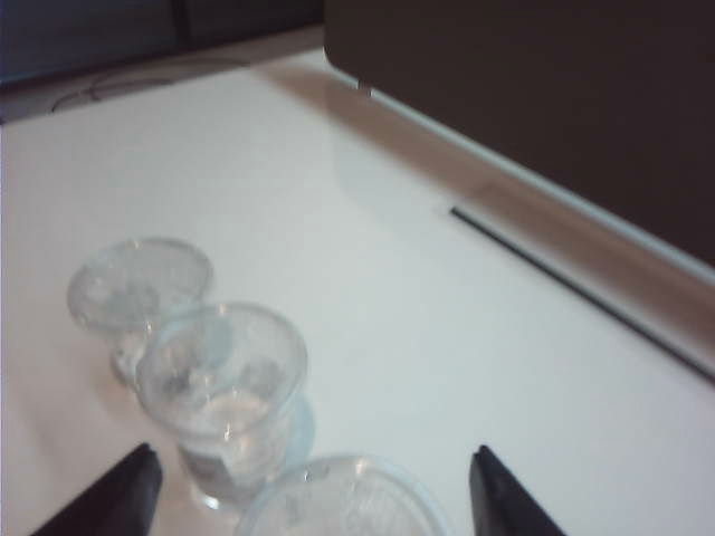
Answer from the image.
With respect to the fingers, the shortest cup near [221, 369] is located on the left.
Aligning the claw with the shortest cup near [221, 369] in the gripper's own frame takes 7.3 centimetres left and 11.5 centimetres down.
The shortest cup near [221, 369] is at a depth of 28.4 centimetres.
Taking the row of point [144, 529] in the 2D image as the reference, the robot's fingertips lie above it.
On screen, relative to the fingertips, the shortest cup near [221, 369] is higher.
